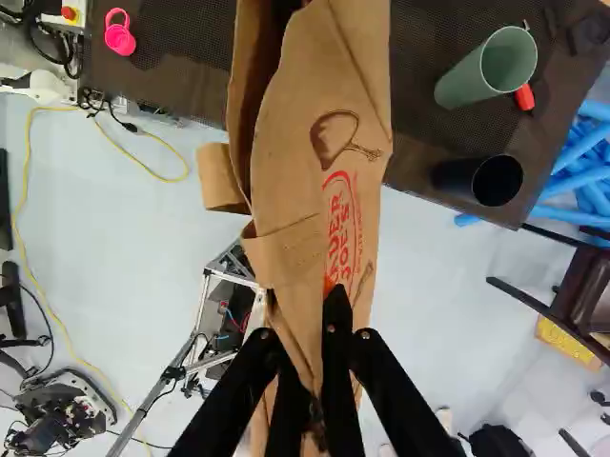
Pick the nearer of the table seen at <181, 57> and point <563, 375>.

The table seen at <181, 57>

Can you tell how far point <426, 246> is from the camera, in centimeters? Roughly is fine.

127 cm

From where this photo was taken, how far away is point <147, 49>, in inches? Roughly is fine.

18 in

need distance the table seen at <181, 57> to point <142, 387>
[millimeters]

2062 mm

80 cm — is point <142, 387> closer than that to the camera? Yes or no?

No

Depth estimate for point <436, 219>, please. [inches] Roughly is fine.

48 in

